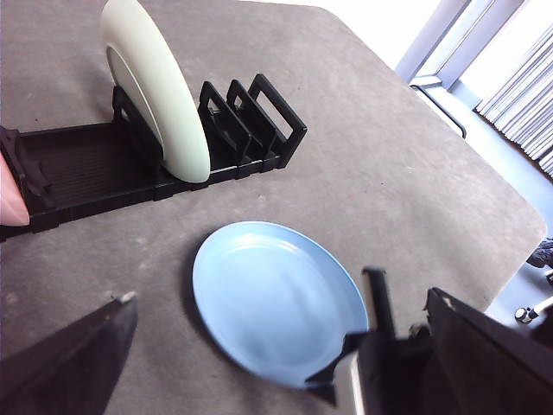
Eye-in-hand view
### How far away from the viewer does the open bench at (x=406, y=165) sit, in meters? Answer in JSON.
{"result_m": 0.753}

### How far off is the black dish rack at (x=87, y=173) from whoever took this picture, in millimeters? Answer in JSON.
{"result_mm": 437}

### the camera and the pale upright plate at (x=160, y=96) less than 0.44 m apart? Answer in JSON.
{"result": true}

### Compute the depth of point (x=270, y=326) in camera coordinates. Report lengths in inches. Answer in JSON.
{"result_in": 16.2}

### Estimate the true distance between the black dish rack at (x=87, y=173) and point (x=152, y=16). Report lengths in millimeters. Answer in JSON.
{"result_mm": 398}

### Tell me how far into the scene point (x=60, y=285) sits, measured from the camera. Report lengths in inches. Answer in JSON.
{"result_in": 14.1}

